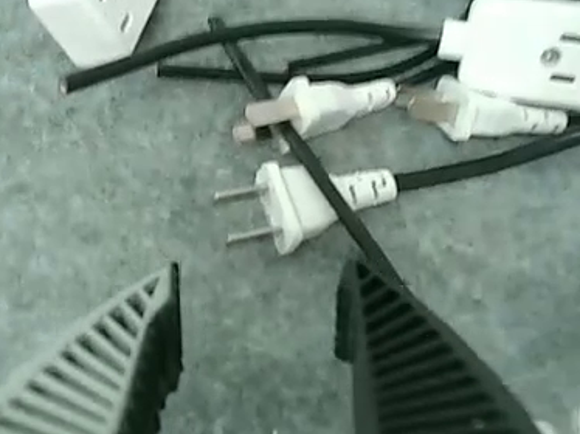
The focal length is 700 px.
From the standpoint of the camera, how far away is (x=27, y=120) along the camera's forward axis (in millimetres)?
188

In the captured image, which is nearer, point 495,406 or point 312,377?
point 495,406

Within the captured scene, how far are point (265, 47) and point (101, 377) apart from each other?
13.6 centimetres

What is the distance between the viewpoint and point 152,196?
18.9 centimetres

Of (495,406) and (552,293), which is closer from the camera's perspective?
(495,406)

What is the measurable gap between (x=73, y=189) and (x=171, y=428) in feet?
0.21

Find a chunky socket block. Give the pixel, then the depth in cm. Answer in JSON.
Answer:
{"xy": [549, 53], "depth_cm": 19.8}

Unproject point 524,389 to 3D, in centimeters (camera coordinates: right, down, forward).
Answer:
(5.9, 4.4, 19.0)

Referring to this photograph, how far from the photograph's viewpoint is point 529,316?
0.20m

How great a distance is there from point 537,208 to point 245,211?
0.273 feet

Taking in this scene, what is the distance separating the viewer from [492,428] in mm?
78

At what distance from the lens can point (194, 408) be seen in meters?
0.18

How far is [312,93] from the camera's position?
18.2cm

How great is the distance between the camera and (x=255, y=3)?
217 mm

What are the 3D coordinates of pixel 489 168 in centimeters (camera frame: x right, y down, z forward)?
(5.6, -1.4, 20.2)

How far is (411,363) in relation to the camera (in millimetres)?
91

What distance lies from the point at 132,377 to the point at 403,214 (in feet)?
0.38
